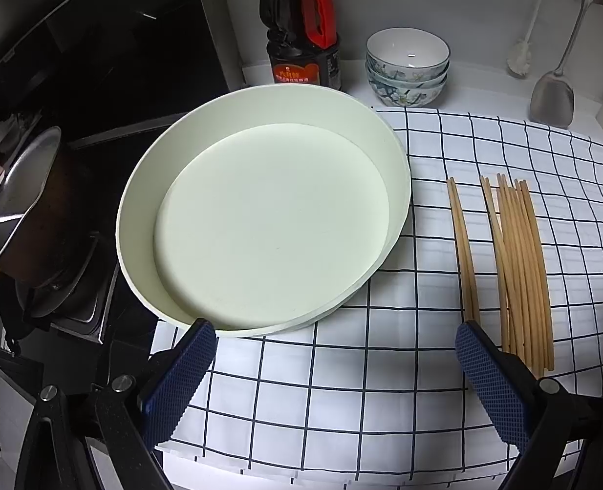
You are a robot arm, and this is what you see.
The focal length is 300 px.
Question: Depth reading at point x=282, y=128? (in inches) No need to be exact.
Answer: 14 inches

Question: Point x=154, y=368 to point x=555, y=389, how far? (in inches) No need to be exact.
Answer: 5 inches

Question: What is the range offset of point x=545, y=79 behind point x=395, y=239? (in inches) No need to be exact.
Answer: 3 inches

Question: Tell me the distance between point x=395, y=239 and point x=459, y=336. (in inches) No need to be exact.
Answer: 5 inches

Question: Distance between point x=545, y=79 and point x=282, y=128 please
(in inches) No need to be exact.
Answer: 16 inches

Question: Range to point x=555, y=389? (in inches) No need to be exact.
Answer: 2 inches

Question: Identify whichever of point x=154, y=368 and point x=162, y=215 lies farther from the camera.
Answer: point x=162, y=215

